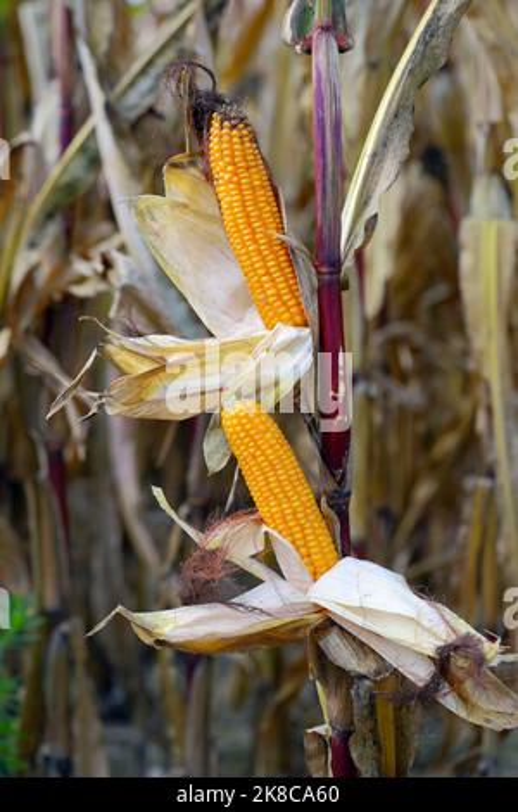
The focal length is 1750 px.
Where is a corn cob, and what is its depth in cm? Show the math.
Pixel: (254, 220)
Opposite edges: (218, 113), (285, 323)
Span in pixels = √((285 - 218)² + (323 - 113)²) = 220 px
Real span ≈ 15.5 cm
Distance from the camera = focal length · real span / span in pixels = 1750 · 15.5 / 220 = 123.3 cm
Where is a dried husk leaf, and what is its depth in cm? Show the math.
Pixel: (227, 622)
Opposite edges: (90, 633), (320, 614)
Span in pixels = √((320 - 90)² + (633 - 614)²) = 231 px
Real span ≈ 16.5 cm
Distance from the camera = focal length · real span / span in pixels = 1750 · 16.5 / 231 = 125.0 cm
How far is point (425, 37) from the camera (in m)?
1.28
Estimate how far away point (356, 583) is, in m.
1.22
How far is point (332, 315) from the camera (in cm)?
124.9
